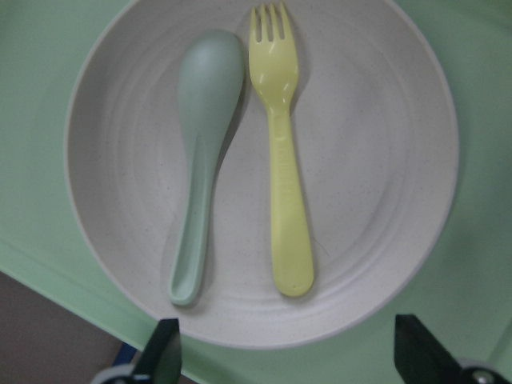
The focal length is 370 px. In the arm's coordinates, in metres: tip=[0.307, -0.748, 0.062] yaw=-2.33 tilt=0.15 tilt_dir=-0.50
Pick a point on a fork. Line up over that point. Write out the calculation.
Fork: pixel (273, 54)
Spot straight below the gripper: (283, 300)
Offset right in the image ≈ -0.003 m
Offset up in the image ≈ 0.132 m
Image right, in the arm's axes = (cos(yaw), sin(yaw)) = (cos(-2.33), sin(-2.33)) = (-0.688, -0.725)
Image up, in the arm's axes = (-sin(yaw), cos(yaw)) = (0.725, -0.688)
Move = offset right × image right + offset up × image up = -0.003 × (-0.688, -0.725) + 0.132 × (0.725, -0.688) = (0.098, -0.089) m
New position = tip + move = (0.307, -0.748) + (0.098, -0.089) = (0.405, -0.837) m
Distance to move = √(0.098² + (-0.089)²) = 0.132 m
Lined up before the move (within 0.02 m)? 0.132 ≥ 0.02, so no
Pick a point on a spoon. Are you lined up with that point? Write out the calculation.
Spoon: pixel (212, 70)
Spot straight below the gripper: (283, 300)
Offset right in the image ≈ -0.034 m
Offset up in the image ≈ 0.125 m
Image right, in the arm's axes = (cos(yaw), sin(yaw)) = (cos(-2.33), sin(-2.33)) = (-0.688, -0.725)
Image up, in the arm's axes = (-sin(yaw), cos(yaw)) = (0.725, -0.688)
Move = offset right × image right + offset up × image up = -0.034 × (-0.688, -0.725) + 0.125 × (0.725, -0.688) = (0.114, -0.061) m
New position = tip + move = (0.307, -0.748) + (0.114, -0.061) = (0.421, -0.809) m
Distance to move = √(0.114² + (-0.061)²) = 0.129 m
Lined up (within 0.02 m)? 0.129 ≥ 0.02, so no
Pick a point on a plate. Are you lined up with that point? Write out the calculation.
Plate: pixel (374, 122)
Spot straight below the gripper: (283, 300)
Offset right in the image ≈ 0.053 m
Offset up in the image ≈ 0.098 m
Image right, in the arm's axes = (cos(yaw), sin(yaw)) = (cos(-2.33), sin(-2.33)) = (-0.688, -0.725)
Image up, in the arm's axes = (-sin(yaw), cos(yaw)) = (0.725, -0.688)
Move = offset right × image right + offset up × image up = 0.053 × (-0.688, -0.725) + 0.098 × (0.725, -0.688) = (0.035, -0.106) m
New position = tip + move = (0.307, -0.748) + (0.035, -0.106) = (0.342, -0.854) m
Distance to move = √(0.035² + (-0.106)²) = 0.112 m
Lined up (within 0.02 m)? 0.112 ≥ 0.02, so no
